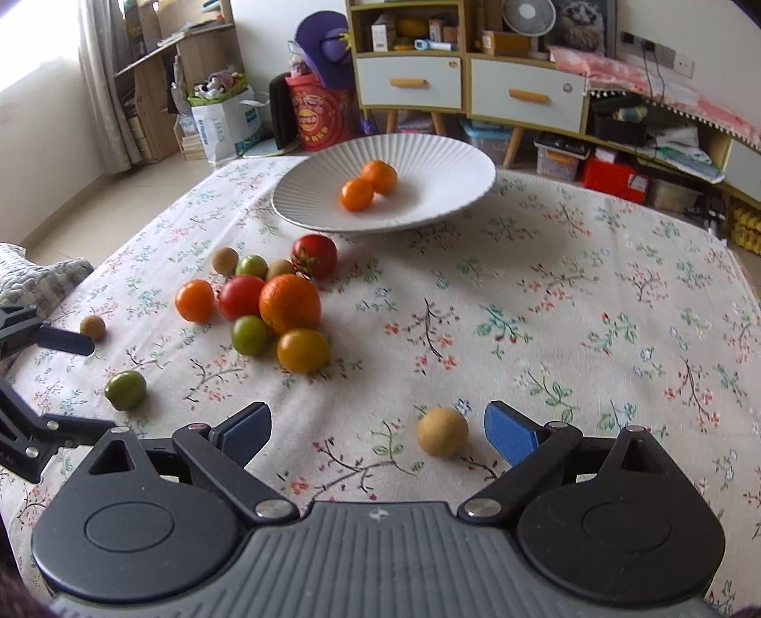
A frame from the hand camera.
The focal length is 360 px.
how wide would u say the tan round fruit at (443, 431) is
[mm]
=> Approximately 27 millimetres.
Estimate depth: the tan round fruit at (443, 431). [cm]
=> Approximately 16.5 centimetres.
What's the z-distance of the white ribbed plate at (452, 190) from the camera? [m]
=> Approximately 0.306 metres.
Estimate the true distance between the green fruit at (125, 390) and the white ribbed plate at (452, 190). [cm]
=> Approximately 31.8 centimetres.
